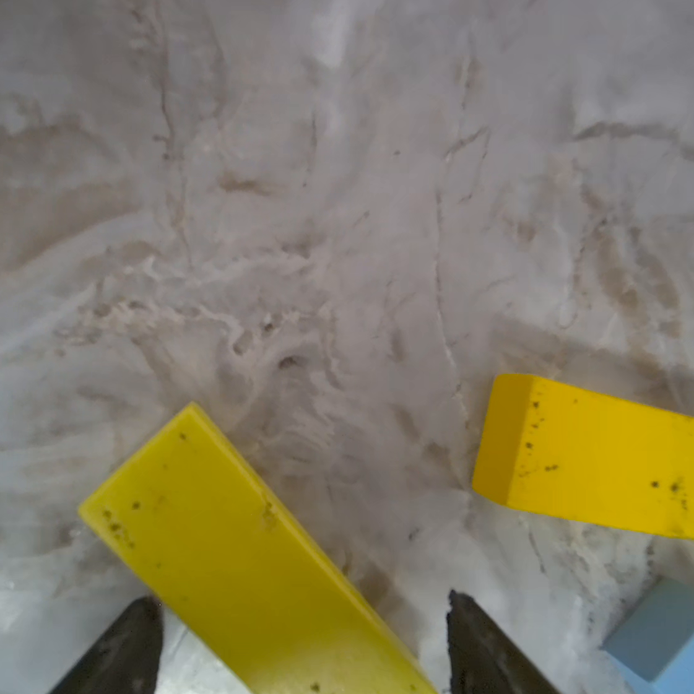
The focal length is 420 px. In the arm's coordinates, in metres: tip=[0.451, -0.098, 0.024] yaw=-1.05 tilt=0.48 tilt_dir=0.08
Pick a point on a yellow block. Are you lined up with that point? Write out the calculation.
Yellow block: at (256, 574)
Spot straight below the gripper: (303, 618)
Error right in the image ≈ -0.011 m
Error up in the image ≈ 0.011 m
Image right, in the arm's axes = (cos(yaw), sin(yaw)) = (cos(-1.05), sin(-1.05)) = (0.498, -0.867)
Image up, in the arm's axes = (-sin(yaw), cos(yaw)) = (0.867, 0.498)
Move = error right · image right + error up · image up = -0.011 · (0.498, -0.867) + 0.011 · (0.867, 0.498) = (0.004, 0.015) m
New position = tip + move = (0.451, -0.098) + (0.004, 0.015) = (0.455, -0.083) m
Length of the move = √(0.004² + 0.015²) = 0.016 m
Lined up (within 0.02 m)? 0.016 < 0.02, so yes
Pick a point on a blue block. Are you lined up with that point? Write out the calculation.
Blue block: at (693, 658)
Spot straight below the gripper: (303, 618)
Error right in the image ≈ 0.108 m
Error up in the image ≈ -0.021 m
Image right, in the arm's axes = (cos(yaw), sin(yaw)) = (cos(-1.05), sin(-1.05)) = (0.498, -0.867)
Image up, in the arm's axes = (-sin(yaw), cos(yaw)) = (0.867, 0.498)
Move = error right · image right + error up · image up = 0.108 · (0.498, -0.867) + (-0.021) · (0.867, 0.498) = (0.036, -0.104) m
New position = tip + move = (0.451, -0.098) + (0.036, -0.104) = (0.487, -0.202) m
Length of the move = √(0.036² + (-0.104)²) = 0.110 m
Lined up (within 0.02 m)? 0.110 ≥ 0.02, so no
